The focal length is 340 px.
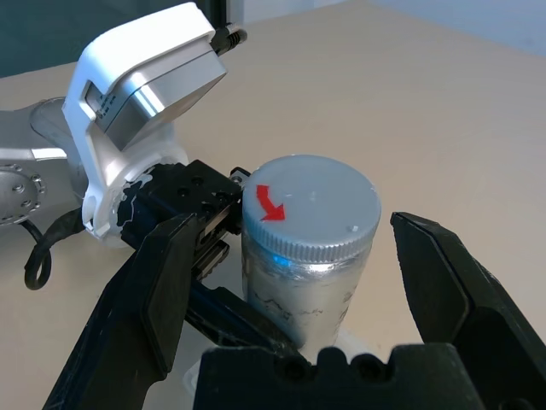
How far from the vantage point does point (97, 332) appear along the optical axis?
2.72 inches

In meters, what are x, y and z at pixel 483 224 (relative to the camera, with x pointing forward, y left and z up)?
(0.397, -0.256, -0.025)

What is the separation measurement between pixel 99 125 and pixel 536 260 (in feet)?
1.437

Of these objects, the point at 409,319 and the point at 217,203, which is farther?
the point at 409,319

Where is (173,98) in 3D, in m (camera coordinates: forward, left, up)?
(0.121, 0.034, 0.038)

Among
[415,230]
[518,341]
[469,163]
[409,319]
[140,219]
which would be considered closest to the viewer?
[518,341]

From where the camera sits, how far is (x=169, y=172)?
0.168 meters

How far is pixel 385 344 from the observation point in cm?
28.1

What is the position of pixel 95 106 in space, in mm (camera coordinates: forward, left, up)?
(127, 66, 37)

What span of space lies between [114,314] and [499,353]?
8.4 centimetres

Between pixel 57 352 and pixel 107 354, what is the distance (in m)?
0.260

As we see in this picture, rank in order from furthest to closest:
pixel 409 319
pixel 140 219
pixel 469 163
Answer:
pixel 469 163 > pixel 409 319 > pixel 140 219

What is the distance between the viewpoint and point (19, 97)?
1.728 ft

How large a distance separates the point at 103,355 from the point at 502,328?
83mm

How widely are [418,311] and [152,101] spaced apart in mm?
112

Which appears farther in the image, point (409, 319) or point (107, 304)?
point (409, 319)

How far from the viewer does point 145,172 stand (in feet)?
0.541

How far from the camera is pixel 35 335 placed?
0.276 meters

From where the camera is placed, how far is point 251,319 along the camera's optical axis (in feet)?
0.463

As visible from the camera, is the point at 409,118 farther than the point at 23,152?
Yes

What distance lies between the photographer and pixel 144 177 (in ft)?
0.533

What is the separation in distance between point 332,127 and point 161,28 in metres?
0.433

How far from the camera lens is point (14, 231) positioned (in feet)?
1.146
